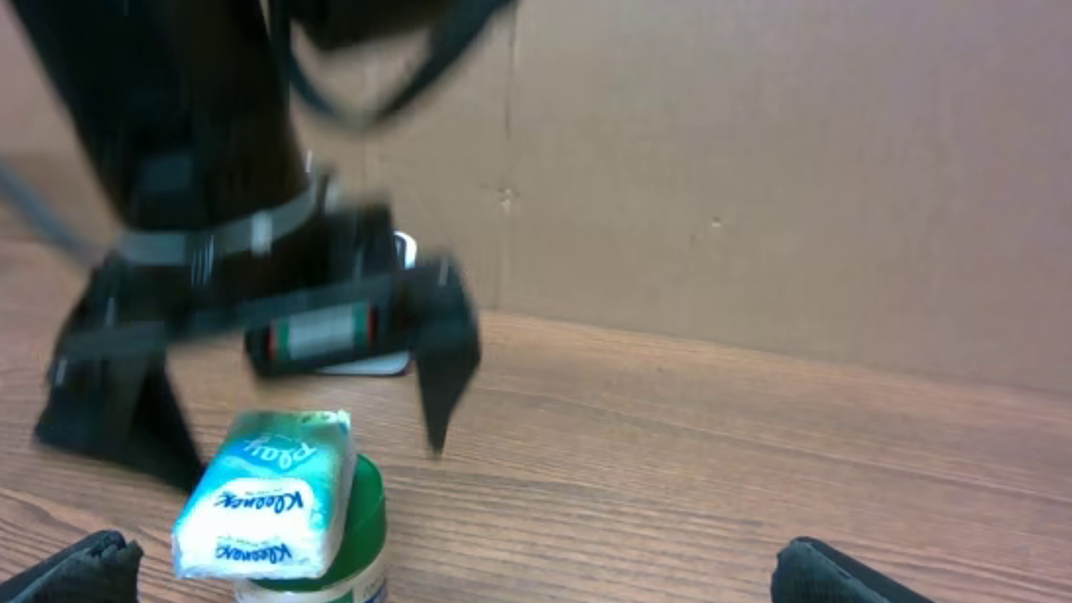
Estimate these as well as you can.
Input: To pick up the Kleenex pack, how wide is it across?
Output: About 0.054 m.
